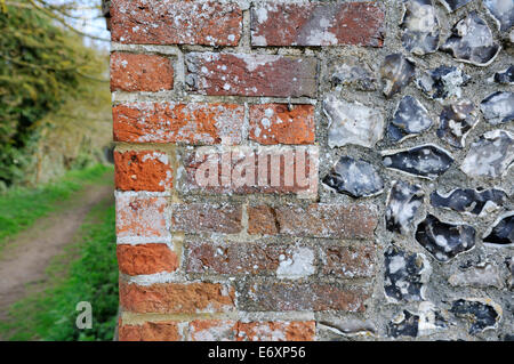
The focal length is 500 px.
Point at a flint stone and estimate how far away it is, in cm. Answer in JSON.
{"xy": [470, 200], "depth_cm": 84.2}
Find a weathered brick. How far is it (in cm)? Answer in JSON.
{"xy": [250, 170], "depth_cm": 80.0}
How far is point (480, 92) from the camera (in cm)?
82.9
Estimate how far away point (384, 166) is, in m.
0.832
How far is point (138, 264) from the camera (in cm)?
80.2
